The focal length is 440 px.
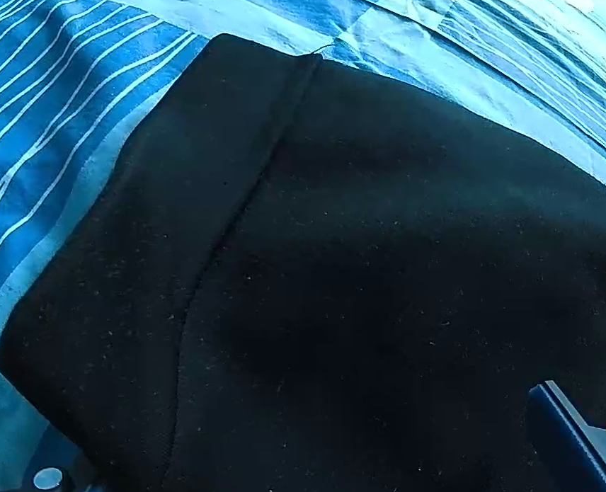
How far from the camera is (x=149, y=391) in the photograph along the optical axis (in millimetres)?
93

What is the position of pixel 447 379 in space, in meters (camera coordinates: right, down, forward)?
(0.040, 0.038, 0.115)

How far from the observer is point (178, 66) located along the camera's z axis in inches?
6.90

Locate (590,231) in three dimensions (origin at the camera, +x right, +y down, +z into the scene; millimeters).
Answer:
(113, -7, 145)

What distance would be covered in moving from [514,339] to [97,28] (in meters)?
0.217

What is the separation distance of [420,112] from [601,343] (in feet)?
0.369

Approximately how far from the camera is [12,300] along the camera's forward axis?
0.393 feet

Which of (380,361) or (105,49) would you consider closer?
(380,361)

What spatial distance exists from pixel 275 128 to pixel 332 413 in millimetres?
89

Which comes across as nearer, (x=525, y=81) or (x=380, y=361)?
(x=380, y=361)

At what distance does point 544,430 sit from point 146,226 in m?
0.116

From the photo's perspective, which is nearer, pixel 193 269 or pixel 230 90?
pixel 193 269

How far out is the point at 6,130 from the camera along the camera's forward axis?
0.146 meters

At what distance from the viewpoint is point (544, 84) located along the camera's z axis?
0.804 feet

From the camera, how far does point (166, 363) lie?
9.9 cm

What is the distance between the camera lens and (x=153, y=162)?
12.1cm

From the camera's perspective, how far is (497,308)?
12.5 cm

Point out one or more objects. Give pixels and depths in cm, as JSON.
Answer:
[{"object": "black pants", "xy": [392, 305], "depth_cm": 12.0}, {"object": "blue patterned bedspread", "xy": [3, 149], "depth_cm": 14.2}]
